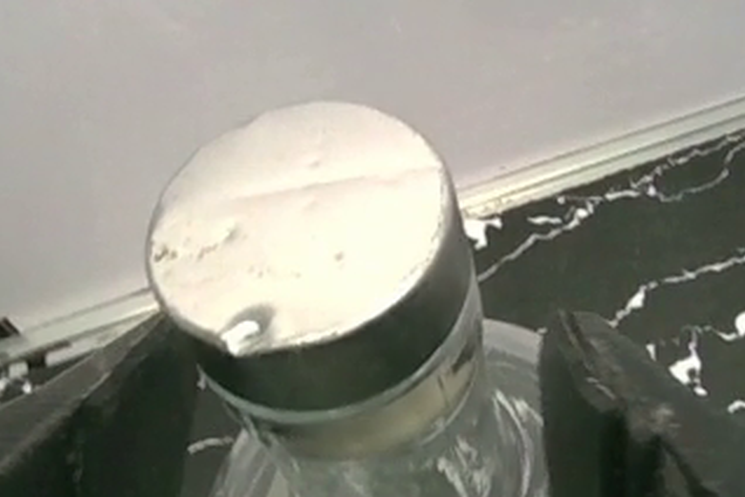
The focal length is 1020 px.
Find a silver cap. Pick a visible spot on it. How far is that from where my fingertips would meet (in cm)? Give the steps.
Where the fingertips would meet: pixel (369, 335), depth ≈ 14.9 cm
Silver cap: pixel (308, 249), depth ≈ 11.0 cm
Ahead = object depth - fingertip depth = 11.0 - 14.9 = -3.9 cm
Right of the fingertips ≈ -0.5 cm
Down from the fingertips ≈ -1.4 cm
Distance = sqrt(ahead^2 + right^2 + down^2) = sqrt((-3.9)^2 + (-0.5)^2 + (-1.4)^2) = 4.2 cm
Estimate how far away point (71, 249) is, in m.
0.419
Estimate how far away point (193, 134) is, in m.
0.388
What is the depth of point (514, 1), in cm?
37.9
